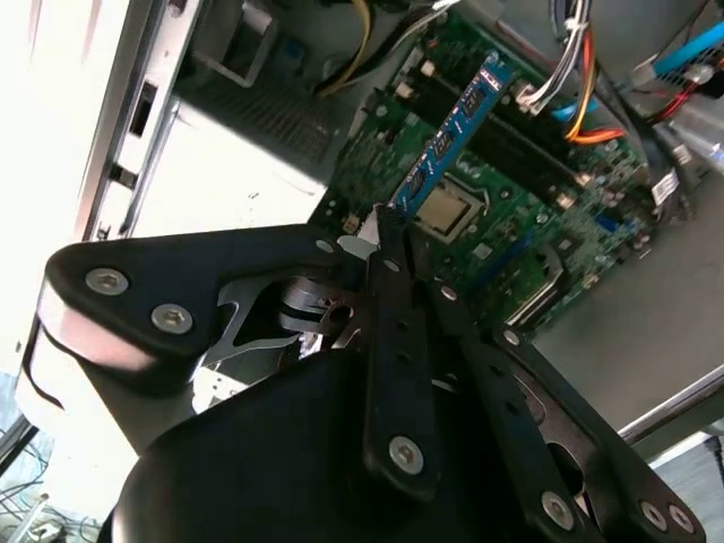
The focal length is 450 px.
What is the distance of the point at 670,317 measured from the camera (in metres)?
0.32

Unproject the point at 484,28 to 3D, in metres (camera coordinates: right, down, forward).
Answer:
(0.085, -0.164, 0.304)

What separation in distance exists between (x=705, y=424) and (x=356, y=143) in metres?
0.29

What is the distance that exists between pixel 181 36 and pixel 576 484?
20.1cm

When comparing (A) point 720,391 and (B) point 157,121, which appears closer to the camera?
(B) point 157,121

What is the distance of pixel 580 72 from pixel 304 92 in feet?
0.58

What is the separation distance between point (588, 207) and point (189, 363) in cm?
36.2

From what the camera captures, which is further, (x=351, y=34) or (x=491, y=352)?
(x=351, y=34)

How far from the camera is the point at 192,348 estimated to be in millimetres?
73

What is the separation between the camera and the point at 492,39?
0.30 metres

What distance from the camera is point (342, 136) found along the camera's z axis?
0.29 meters

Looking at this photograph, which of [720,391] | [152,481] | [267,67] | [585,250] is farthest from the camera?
[585,250]

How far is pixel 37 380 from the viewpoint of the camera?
0.08 metres

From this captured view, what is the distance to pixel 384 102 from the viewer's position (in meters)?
0.33

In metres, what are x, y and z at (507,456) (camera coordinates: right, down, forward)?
(0.024, 0.031, 0.074)

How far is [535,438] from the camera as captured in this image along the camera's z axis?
0.267 feet

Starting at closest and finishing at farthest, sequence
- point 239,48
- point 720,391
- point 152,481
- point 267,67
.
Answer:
point 152,481 → point 239,48 → point 720,391 → point 267,67

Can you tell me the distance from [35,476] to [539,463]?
279.7 centimetres

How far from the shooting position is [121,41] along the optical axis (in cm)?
17.3

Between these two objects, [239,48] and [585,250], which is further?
[585,250]

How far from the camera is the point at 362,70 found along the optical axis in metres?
0.31

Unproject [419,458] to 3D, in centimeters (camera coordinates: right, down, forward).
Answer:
(0.9, 2.9, 6.7)

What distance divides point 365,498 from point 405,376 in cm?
2.4
